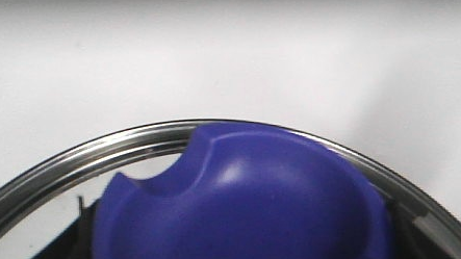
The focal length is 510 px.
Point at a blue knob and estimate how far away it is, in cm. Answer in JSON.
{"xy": [244, 255], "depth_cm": 10.5}
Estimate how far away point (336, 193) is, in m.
0.111
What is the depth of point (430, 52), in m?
0.452
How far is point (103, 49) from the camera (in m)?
0.370
